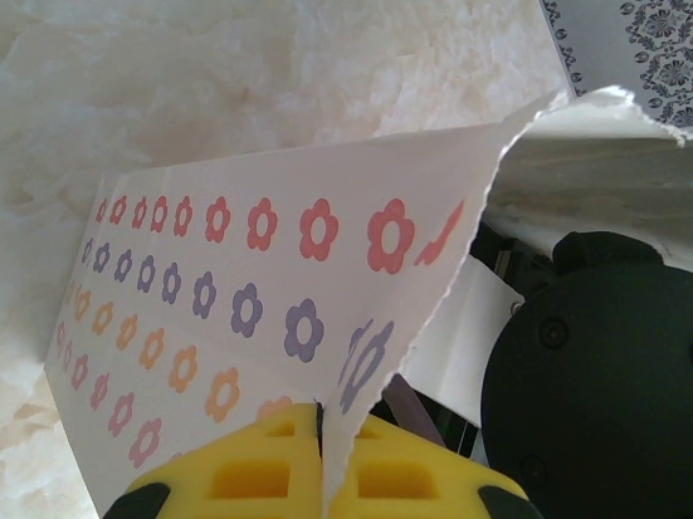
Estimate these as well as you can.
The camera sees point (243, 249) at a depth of 5.3 inches.
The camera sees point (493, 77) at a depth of 19.5 inches.
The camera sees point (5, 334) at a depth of 10.0 inches.
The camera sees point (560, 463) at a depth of 3.8 inches.
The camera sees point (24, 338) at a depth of 10.2 inches.
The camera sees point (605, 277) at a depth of 3.9 inches.
